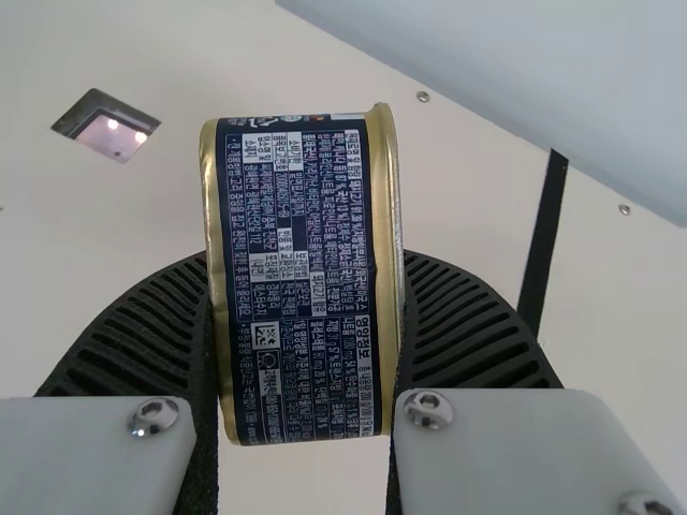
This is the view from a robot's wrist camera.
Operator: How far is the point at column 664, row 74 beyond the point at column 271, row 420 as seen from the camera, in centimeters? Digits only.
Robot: 30.3
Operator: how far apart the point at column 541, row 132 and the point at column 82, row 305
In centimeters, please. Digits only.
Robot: 50.2
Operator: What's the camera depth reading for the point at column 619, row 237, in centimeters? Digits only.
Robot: 44.7
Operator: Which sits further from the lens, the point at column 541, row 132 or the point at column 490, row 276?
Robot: point at column 541, row 132
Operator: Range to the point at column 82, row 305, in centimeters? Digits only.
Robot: 27.7
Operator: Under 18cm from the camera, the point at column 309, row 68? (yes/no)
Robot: no
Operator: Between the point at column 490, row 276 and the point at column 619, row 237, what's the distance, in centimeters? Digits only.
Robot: 18.1
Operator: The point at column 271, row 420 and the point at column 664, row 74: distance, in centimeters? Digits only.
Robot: 49.5
